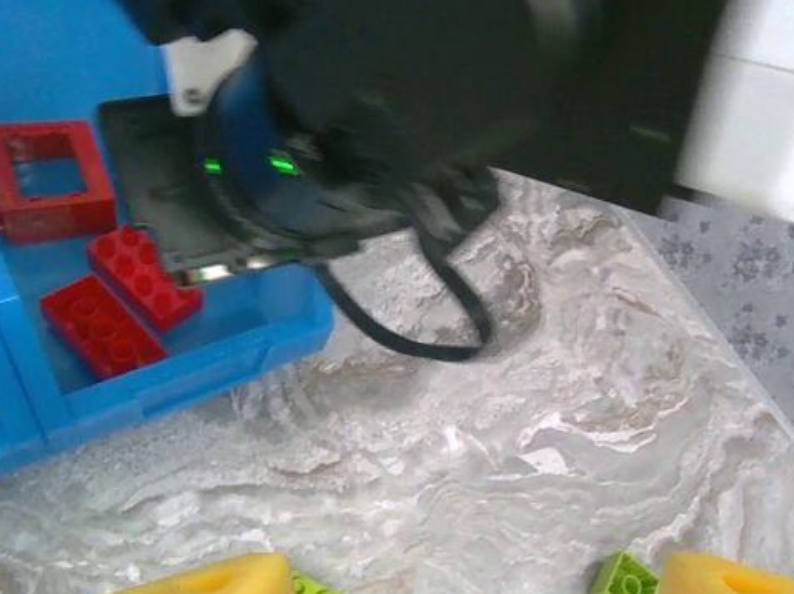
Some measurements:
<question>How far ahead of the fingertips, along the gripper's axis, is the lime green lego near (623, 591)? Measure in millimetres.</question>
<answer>228 millimetres</answer>
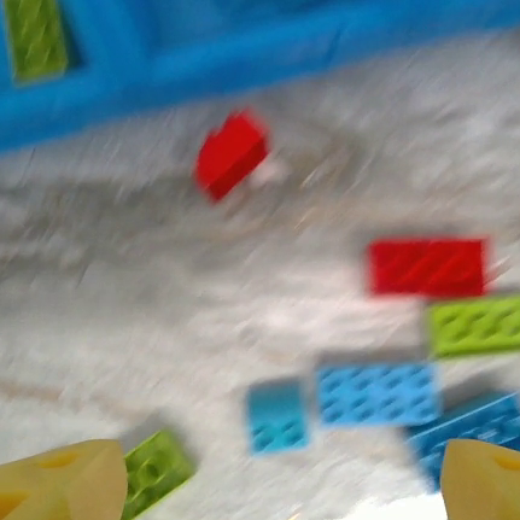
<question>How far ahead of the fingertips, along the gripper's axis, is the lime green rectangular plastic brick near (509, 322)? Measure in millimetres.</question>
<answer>162 millimetres</answer>
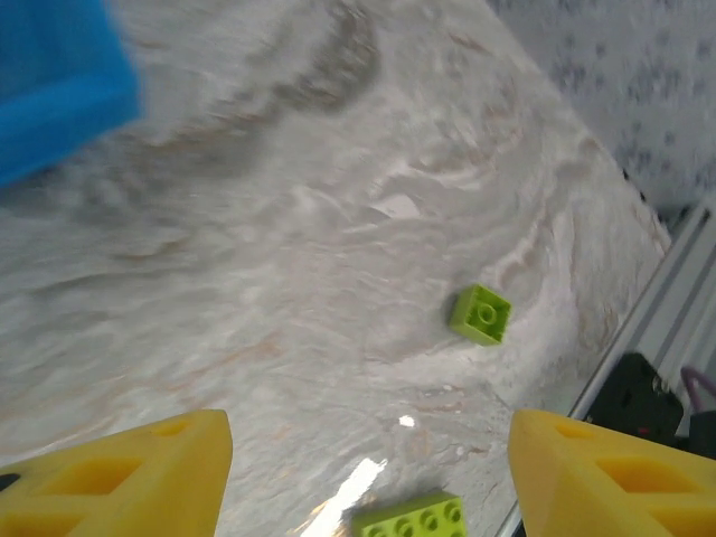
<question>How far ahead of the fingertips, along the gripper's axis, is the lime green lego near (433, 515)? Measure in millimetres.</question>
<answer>94 millimetres</answer>
